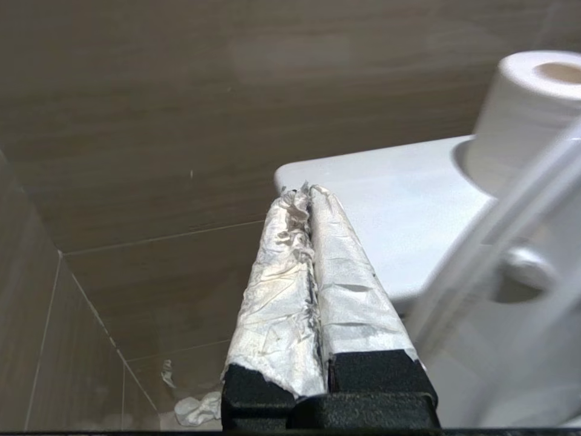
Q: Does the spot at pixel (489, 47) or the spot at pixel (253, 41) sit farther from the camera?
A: The spot at pixel (489, 47).
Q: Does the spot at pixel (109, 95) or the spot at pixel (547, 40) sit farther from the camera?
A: The spot at pixel (547, 40).
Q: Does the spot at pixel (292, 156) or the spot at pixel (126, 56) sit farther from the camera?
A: The spot at pixel (292, 156).
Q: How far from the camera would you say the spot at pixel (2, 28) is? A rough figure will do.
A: Around 17 inches.
